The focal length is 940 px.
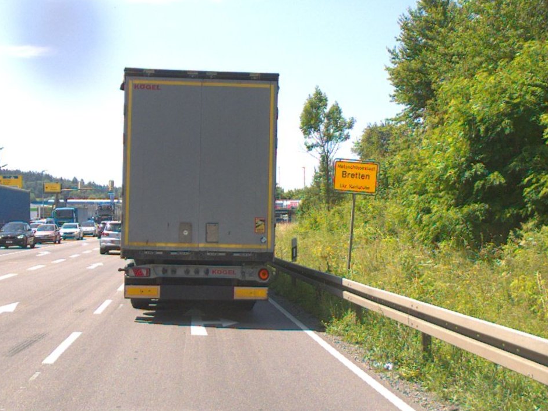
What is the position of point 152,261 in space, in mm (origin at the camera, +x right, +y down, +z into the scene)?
(-2138, 944, 16445)

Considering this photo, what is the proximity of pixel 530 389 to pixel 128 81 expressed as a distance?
31.1ft

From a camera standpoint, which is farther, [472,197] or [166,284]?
[472,197]

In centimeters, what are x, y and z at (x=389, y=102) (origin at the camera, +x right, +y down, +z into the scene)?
(742, -634, 6107)

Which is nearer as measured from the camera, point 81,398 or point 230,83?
point 81,398

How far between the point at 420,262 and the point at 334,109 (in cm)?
3890

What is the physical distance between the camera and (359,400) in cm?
866

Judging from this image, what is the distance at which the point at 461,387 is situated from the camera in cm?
908

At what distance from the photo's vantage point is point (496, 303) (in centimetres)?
1564

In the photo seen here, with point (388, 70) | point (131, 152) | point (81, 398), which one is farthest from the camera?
point (388, 70)

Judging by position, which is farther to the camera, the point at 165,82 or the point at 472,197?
the point at 472,197

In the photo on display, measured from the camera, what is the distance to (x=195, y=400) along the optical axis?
8.43m

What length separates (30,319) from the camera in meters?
15.3

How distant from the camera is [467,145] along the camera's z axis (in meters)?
22.1

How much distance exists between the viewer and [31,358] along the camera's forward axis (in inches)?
426

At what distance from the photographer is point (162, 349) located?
1201 cm

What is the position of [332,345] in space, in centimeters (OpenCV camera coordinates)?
(80, 183, 1291)

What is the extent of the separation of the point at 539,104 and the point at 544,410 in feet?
53.3

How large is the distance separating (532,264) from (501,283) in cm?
115

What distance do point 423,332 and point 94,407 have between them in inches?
161

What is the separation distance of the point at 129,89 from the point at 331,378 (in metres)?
7.02

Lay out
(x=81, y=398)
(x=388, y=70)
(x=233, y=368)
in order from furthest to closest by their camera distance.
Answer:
1. (x=388, y=70)
2. (x=233, y=368)
3. (x=81, y=398)

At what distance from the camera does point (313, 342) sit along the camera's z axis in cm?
1328
